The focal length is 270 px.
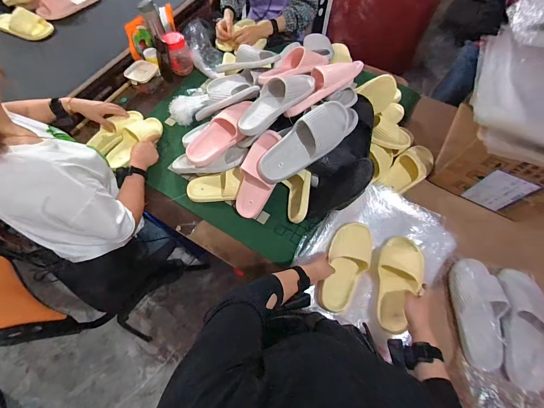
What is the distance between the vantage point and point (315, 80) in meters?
0.739

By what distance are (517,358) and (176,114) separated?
1.181 meters

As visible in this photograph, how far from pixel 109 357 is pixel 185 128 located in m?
1.095

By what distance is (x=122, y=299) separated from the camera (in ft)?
3.137

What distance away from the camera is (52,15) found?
103.0cm

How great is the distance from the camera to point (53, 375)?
1.190 metres

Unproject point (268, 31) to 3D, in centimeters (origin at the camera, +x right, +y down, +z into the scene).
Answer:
(-1.6, -69.1, 106.1)

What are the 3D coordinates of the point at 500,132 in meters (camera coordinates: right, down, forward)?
(0.566, -0.179, 0.660)

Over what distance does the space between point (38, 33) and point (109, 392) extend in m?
1.484

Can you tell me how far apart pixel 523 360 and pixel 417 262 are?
31.1 centimetres

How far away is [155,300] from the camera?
1.284 metres

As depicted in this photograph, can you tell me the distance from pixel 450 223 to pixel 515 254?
0.700ft

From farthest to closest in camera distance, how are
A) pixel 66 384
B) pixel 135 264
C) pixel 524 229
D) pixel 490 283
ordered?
1. pixel 66 384
2. pixel 135 264
3. pixel 524 229
4. pixel 490 283

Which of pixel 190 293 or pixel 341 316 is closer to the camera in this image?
pixel 341 316

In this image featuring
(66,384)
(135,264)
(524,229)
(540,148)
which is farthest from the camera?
(66,384)

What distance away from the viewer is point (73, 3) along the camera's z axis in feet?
3.445

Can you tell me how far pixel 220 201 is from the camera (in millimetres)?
842

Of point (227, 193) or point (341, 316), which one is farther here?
point (227, 193)

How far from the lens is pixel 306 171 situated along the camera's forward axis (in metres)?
0.769

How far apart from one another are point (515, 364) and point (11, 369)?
72.12 inches

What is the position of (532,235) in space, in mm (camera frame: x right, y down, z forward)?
(786, 94, 802)

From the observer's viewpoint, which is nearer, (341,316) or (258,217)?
(341,316)

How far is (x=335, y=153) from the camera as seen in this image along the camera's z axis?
0.741 meters
